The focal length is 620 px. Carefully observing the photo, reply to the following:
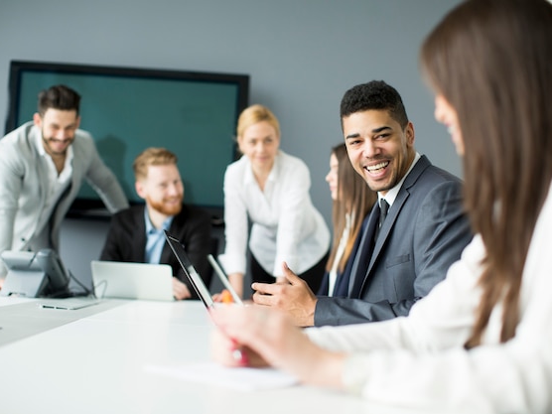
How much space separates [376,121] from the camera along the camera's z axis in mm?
2009

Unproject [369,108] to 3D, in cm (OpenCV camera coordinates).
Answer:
(30, -31, 199)

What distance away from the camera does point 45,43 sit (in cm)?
443

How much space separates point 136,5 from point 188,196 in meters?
1.43

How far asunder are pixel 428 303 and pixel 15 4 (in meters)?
4.29

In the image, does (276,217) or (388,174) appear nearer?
(388,174)

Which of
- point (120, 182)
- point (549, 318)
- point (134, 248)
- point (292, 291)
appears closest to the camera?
point (549, 318)

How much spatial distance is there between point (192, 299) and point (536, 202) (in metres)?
2.46

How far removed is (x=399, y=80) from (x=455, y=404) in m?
3.76

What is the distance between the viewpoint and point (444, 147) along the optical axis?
4341 millimetres

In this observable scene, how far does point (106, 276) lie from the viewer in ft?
9.17

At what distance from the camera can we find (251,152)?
11.3ft

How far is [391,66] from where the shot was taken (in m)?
4.33

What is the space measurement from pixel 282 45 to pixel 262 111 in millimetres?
1118

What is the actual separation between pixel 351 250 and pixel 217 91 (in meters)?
2.10

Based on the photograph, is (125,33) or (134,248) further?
(125,33)

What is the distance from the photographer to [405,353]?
0.86 meters

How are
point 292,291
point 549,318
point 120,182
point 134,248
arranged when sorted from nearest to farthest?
point 549,318
point 292,291
point 134,248
point 120,182

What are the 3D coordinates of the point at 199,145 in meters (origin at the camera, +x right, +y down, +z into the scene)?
(-0.52, -0.42, 4.23)

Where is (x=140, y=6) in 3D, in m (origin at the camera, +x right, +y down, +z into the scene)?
(-0.96, -1.42, 4.42)

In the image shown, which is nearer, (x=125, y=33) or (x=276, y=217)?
(x=276, y=217)

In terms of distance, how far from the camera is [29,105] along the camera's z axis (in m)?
4.27

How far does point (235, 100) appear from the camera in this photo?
4.20 meters
